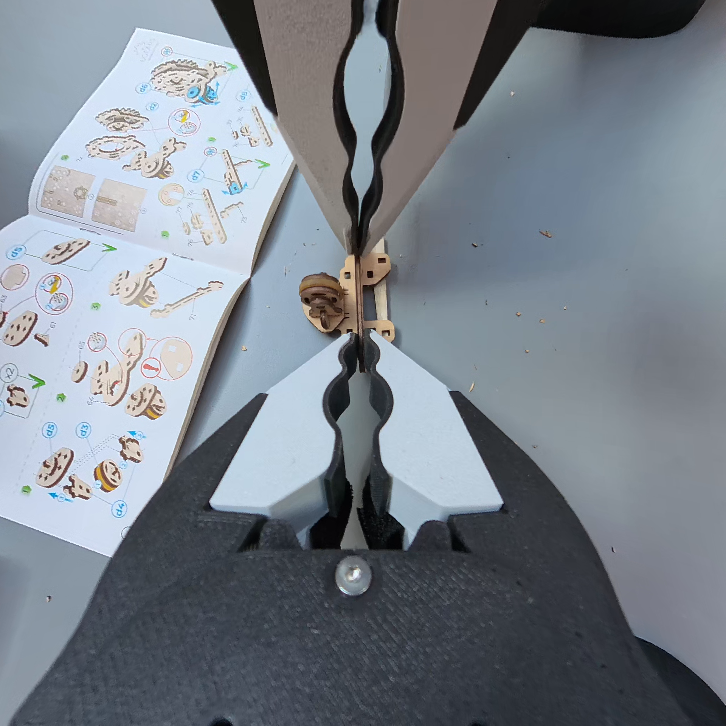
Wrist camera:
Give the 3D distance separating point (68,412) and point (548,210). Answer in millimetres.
~282 mm.
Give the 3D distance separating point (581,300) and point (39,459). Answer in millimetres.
~292 mm.
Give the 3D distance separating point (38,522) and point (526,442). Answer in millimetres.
~241 mm.
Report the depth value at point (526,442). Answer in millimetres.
~153 mm.
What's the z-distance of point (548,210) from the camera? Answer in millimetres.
~179 mm.
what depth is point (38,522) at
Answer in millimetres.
~147 mm.
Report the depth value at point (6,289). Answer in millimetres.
~161 mm.
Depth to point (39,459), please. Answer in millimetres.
~150 mm.
